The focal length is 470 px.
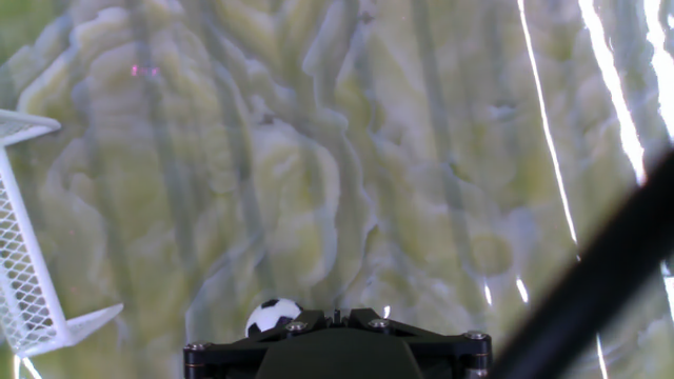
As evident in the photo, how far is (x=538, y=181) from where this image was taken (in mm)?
283

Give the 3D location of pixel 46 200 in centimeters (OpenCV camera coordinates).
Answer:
(-16.8, 0.2, 27.3)

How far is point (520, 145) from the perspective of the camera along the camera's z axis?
0.925 feet

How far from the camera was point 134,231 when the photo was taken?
0.28 m

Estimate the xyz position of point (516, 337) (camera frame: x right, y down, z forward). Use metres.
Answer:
(0.106, 0.085, 0.288)

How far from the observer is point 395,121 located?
0.28 meters

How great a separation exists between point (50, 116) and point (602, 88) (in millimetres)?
321

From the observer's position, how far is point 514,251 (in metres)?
0.28

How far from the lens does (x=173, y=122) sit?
0.27m

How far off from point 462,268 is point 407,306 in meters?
0.04

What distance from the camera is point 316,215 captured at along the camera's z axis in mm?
281

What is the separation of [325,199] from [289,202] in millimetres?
22

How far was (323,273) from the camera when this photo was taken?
283 mm
